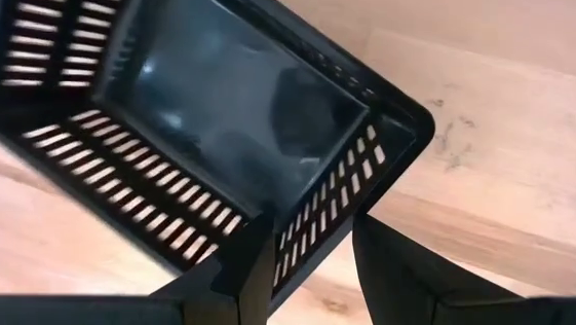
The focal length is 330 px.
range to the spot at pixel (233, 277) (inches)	2.5
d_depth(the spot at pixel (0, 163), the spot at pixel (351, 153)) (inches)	2.8
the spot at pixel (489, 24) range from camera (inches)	5.3
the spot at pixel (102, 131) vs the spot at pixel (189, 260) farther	spot at pixel (102, 131)
